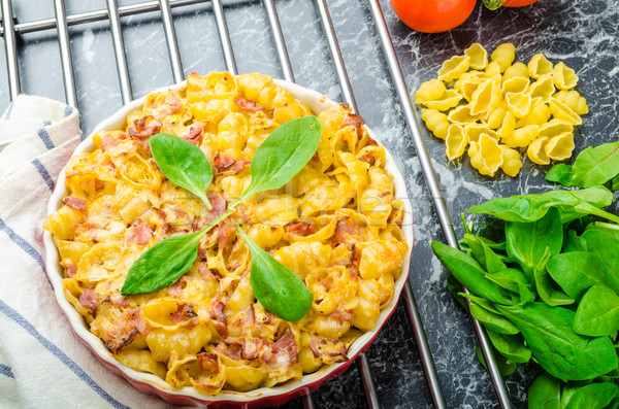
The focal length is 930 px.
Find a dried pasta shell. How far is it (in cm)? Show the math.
Pixel: (486, 156)
Edge pixels: (482, 134), (489, 175)
Span in pixels = √((489 − 482)² + (175 − 134)²) = 42 px
Actual span ≈ 3.1 cm
Depth = focal length × actual span ÷ span in pixels = 930 × 3.1 ÷ 42 = 68.6 cm
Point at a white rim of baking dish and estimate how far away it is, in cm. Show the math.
Pixel: (226, 395)
Edge pixels: (56, 290), (409, 268)
Span in pixels = √((409 − 56)² + (290 − 268)²) = 354 px
Actual span ≈ 20.7 cm
Depth = focal length × actual span ÷ span in pixels = 930 × 20.7 ÷ 354 = 54.4 cm
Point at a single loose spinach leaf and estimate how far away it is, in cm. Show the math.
Pixel: (545, 203)
Edge pixels: (468, 211), (612, 198)
Span in pixels = √((612 − 468)² + (211 − 198)²) = 145 px
Actual span ≈ 9.5 cm
Depth = focal length × actual span ÷ span in pixels = 930 × 9.5 ÷ 145 = 60.9 cm
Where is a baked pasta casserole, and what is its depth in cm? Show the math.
Pixel: (217, 282)
Edge pixels: (56, 242), (402, 236)
Span in pixels = √((402 − 56)² + (242 − 236)²) = 346 px
Actual span ≈ 20.6 cm
Depth = focal length × actual span ÷ span in pixels = 930 × 20.6 ÷ 346 = 55.4 cm
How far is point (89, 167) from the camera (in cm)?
57.3
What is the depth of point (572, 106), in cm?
71.2
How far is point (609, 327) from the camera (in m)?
0.593
